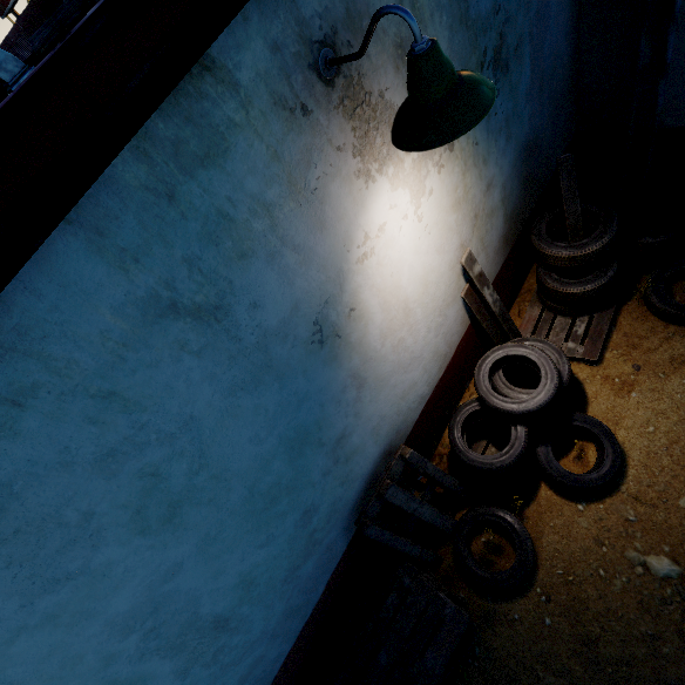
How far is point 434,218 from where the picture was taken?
2.82 m

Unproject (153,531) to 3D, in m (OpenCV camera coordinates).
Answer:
(-0.94, 0.93, 1.82)

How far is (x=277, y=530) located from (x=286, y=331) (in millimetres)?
1447

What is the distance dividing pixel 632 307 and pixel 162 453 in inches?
182

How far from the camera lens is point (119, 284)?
1381mm

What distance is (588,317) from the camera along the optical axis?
13.4 ft

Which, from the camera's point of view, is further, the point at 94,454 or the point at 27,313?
the point at 94,454

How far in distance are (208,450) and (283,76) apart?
5.87 feet

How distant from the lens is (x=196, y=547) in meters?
2.06

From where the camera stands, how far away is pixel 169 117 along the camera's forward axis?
134cm

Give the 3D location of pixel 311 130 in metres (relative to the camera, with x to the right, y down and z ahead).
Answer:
(-0.15, -1.02, 1.80)

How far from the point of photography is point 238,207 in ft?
5.38

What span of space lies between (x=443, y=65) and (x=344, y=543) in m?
3.45

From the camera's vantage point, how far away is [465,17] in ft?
7.80

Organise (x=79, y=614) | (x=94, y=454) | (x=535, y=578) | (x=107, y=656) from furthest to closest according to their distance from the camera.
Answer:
(x=535, y=578) → (x=107, y=656) → (x=79, y=614) → (x=94, y=454)

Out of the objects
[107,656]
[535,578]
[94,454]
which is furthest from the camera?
[535,578]

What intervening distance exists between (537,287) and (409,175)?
2.47 meters

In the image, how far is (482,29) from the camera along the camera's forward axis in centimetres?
255

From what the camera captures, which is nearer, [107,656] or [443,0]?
[107,656]

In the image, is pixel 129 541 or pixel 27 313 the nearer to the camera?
pixel 27 313

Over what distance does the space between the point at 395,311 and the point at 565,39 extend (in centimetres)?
313

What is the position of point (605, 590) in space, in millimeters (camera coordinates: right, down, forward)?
(2148, 2030, 3138)

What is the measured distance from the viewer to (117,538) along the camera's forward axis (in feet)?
5.56
